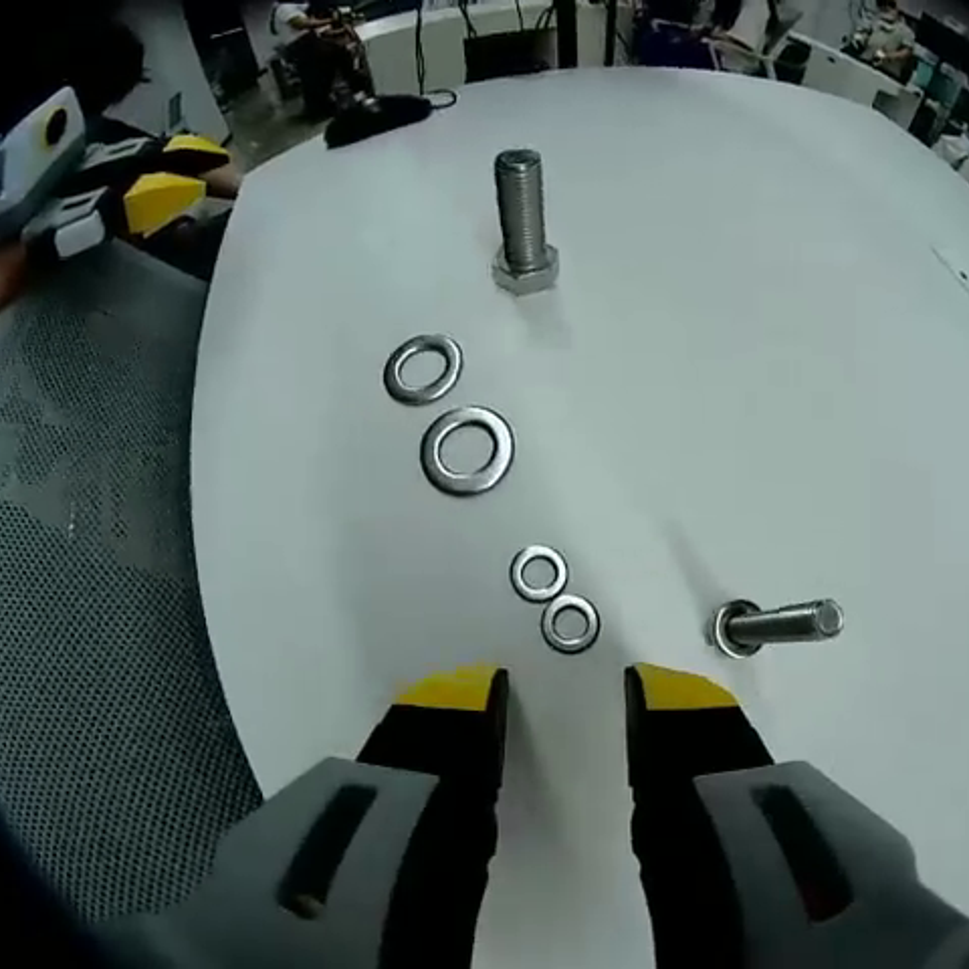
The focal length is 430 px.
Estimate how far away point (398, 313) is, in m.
0.187
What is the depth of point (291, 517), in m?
0.153
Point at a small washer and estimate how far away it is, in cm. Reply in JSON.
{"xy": [437, 344], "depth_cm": 17.7}
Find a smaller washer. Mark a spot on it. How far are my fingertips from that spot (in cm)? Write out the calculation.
Where the fingertips would meet: pixel (581, 656), depth ≈ 12.8 cm
Smaller washer: pixel (535, 554), depth ≈ 14.3 cm
Ahead = object depth − fingertip depth = 14.3 − 12.8 = 1.5 cm
Right of the fingertips ≈ -1.5 cm
Down from the fingertips ≈ -3.1 cm
Straight-line distance = √(ahead² + right² + down²) = √(1.5² + (-1.5)² + (-3.1)²) = 3.8 cm
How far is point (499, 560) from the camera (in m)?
0.143
